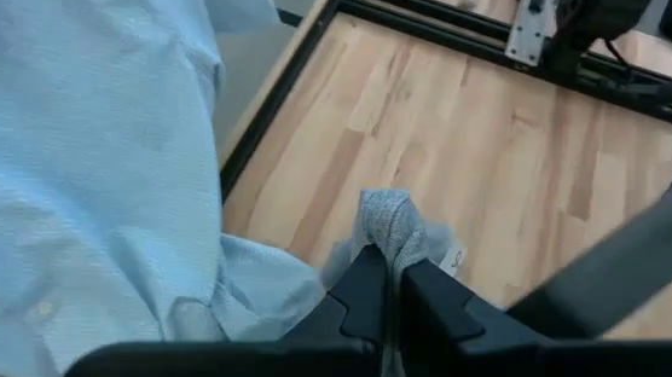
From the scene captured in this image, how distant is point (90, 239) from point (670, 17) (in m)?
0.433

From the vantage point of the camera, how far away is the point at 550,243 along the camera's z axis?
0.489m

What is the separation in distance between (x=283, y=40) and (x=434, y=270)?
595 mm

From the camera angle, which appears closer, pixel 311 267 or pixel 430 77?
pixel 311 267

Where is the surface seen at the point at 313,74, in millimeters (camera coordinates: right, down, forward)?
(-33, -172, 597)

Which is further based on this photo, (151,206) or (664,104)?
(664,104)

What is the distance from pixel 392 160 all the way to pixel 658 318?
1.250 feet

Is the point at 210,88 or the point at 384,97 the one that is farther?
the point at 384,97

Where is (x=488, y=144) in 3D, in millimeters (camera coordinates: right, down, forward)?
(220, -63, 554)

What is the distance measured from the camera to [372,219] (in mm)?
104

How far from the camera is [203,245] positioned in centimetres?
38.5

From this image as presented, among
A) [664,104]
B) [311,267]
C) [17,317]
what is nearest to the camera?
[17,317]

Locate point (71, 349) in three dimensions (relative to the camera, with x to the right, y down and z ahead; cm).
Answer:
(-22.0, 13.5, 33.1)

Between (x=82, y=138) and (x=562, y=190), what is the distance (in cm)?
55.8

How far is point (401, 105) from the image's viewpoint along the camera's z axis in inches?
22.73

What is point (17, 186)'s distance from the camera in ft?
0.951

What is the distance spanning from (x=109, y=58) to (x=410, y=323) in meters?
0.331

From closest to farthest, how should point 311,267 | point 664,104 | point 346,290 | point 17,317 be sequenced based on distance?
point 346,290 → point 17,317 → point 311,267 → point 664,104

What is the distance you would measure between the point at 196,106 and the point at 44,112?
4.47 inches

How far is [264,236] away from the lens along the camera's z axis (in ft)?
1.580

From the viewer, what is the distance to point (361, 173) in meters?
0.525

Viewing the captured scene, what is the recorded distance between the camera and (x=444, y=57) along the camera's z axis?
624 millimetres

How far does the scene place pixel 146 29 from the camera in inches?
12.79
